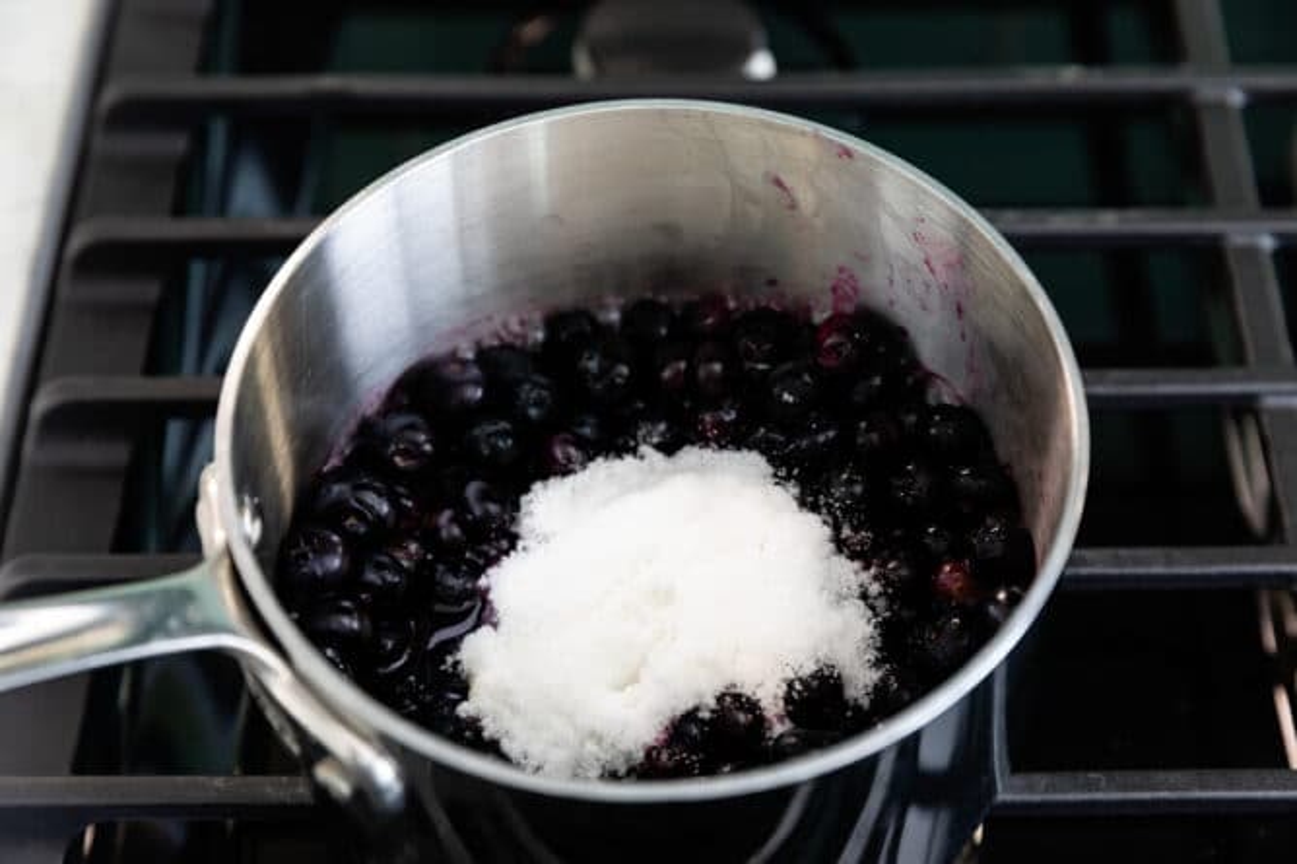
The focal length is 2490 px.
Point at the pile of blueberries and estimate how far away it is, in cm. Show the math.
Pixel: (663, 397)
Endpoints: (296, 519), (1012, 484)
Size in pixels = √((1012 − 296)² + (519 − 484)²) = 717 px
Real size ≈ 14.7 cm
Depth = focal length × real size / size in pixels = 2490 × 14.7 / 717 = 51.1 cm
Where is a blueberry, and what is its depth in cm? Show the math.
Pixel: (356, 507)
Endpoints: (315, 496), (395, 517)
Size in pixels = √((395 − 315)² + (517 − 496)²) = 83 px
Real size ≈ 1.7 cm
Depth = focal length × real size / size in pixels = 2490 × 1.7 / 83 = 51.0 cm
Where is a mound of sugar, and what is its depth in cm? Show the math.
Pixel: (657, 608)
Endpoints: (466, 674), (831, 542)
Size in pixels = √((831 − 466)² + (674 − 542)²) = 388 px
Real size ≈ 7.5 cm
Depth = focal length × real size / size in pixels = 2490 × 7.5 / 388 = 48.1 cm
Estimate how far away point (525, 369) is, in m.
0.532
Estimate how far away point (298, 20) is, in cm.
67.0
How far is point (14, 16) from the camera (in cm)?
63.9
